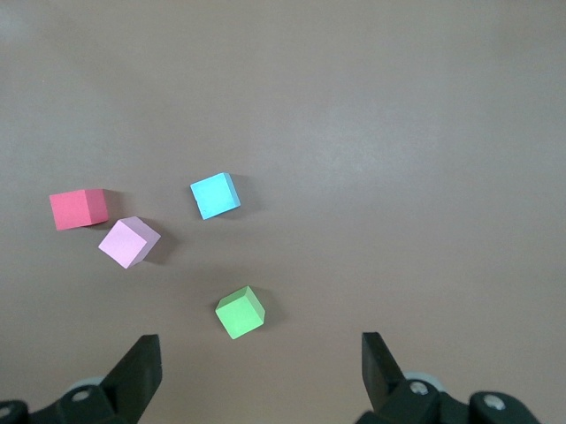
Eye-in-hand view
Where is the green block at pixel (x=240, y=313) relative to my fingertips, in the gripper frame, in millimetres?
left 59 millimetres, down 154 millimetres and forward 394 millimetres
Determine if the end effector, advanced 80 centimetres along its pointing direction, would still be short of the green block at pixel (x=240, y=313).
nope
